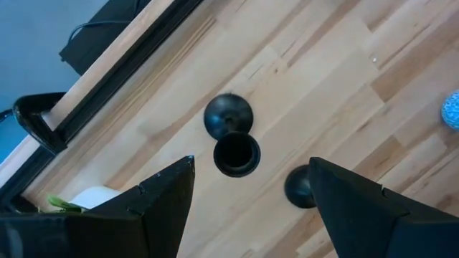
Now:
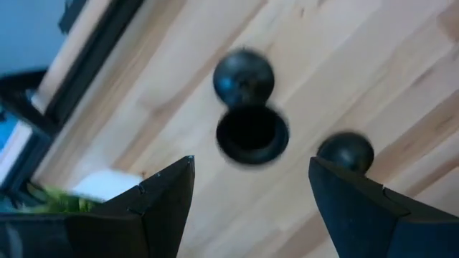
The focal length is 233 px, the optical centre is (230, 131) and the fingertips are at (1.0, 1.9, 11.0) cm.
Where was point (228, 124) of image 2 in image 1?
[221, 147]
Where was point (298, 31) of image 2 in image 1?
[272, 85]
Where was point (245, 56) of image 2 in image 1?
[231, 98]
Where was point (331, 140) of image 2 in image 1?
[296, 171]
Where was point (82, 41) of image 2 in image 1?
[101, 74]
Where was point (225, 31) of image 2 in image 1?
[216, 79]
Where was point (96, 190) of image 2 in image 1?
[89, 204]
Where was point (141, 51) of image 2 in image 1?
[147, 88]
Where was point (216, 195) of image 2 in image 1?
[197, 216]
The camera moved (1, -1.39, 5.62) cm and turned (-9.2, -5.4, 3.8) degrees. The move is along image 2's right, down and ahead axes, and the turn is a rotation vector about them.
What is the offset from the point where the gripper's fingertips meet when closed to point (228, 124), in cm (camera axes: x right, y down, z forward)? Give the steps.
Same point in image 1: (221, 147)
Lens distortion: small
Without the rotation = (221, 147) rotated by (9.2, 5.4, -3.8) degrees = (243, 109)
Shift in x = 243 − 228 = 15 px
Pixels from centre = 243 − 230 = 13 px
Depth = (focal length × move right − pixels from centre × move ahead) / shift = (233 × 1 − 13 × 5.62) / 15 = (233 − 73.06) / 15 = 159.94 / 15 = 10.7 cm
Right of the camera = (x − centre x) × depth / focal length = (228 − 230) × 10.7 / 233 = -0.1 cm
Down from the camera = (y − centre y) × depth / focal length = (124 − 131) × 10.7 / 233 = -0.3 cm
Offset = (right, down, depth) − fingertips = (-0.1, -0.3, 10.7) − (1.0, 1.9, 11.0) = (-1.1, -2.2, -0.3) cm
Would closing now pinch that exact spot? no
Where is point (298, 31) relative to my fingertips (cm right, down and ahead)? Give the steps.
Same point in image 1: (272, 85)
Lens distortion: small
Without the rotation = (272, 85) rotated by (9.2, 5.4, -3.8) degrees = (293, 39)
Shift in y = 39 − 31 = 8 px, too small to triangulate
Depth by eye ≈ 24.5 cm
Right of the camera = (x − centre x) × depth / focal length = (298 − 230) × 24.5 / 233 = 7.2 cm
Down from the camera = (y − centre y) × depth / focal length = (31 − 131) × 24.5 / 233 = -10.5 cm
Offset = (right, down, depth) − fingertips = (7.2, -10.5, 24.5) − (1.0, 1.9, 11.0) = (6.2, -12.4, 13.5) cm
Would closing now pinch that exact spot? no
